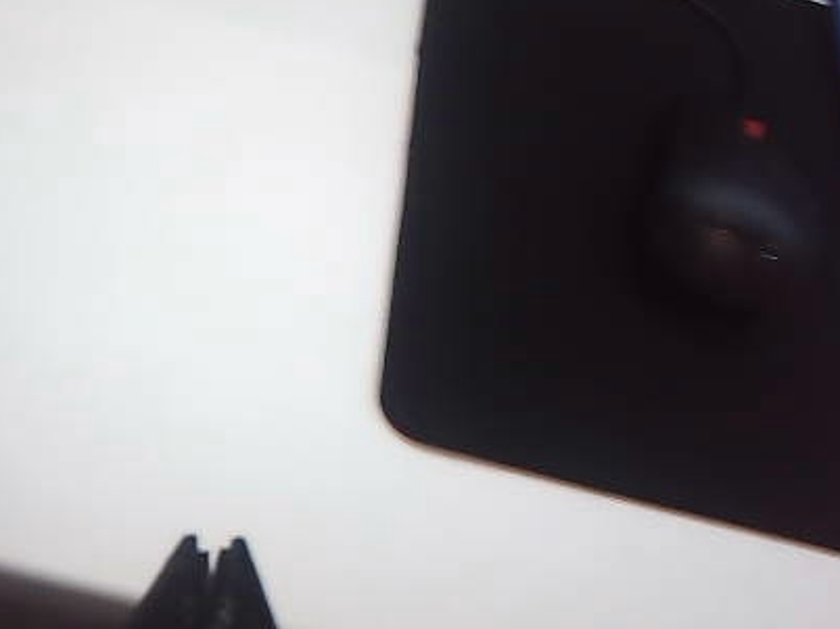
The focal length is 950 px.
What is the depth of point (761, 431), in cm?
31.9
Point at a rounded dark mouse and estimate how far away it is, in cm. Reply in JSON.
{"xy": [732, 212], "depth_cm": 33.8}
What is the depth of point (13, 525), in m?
0.249
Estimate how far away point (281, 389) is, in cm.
29.0
